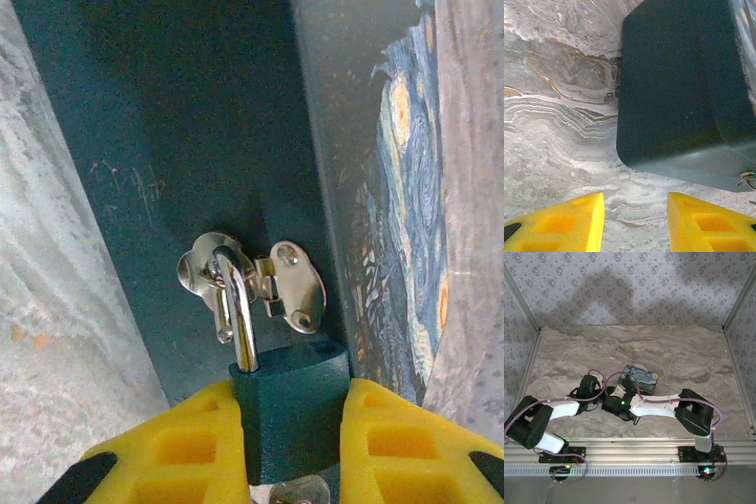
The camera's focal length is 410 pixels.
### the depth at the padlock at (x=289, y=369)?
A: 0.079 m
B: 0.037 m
A

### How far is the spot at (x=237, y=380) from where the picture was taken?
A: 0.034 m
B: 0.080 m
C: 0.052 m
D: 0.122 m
B

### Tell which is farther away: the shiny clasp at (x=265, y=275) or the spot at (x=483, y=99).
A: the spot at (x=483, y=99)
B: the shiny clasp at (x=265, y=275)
A

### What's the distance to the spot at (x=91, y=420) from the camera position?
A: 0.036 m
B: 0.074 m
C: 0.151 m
C

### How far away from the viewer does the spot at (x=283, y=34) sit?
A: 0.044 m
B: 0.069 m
B

